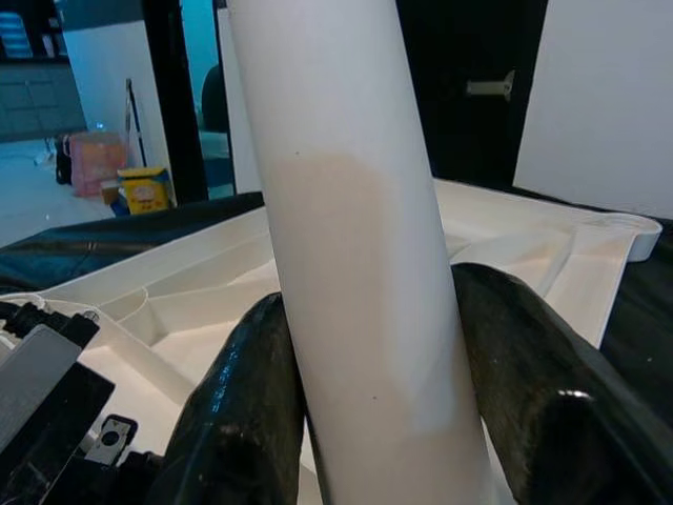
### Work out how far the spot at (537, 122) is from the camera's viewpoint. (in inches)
About 24.2 inches

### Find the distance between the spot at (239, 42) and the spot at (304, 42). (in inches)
About 0.6 inches

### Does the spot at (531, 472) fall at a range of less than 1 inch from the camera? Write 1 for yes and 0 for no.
0

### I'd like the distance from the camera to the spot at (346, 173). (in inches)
About 2.9 inches

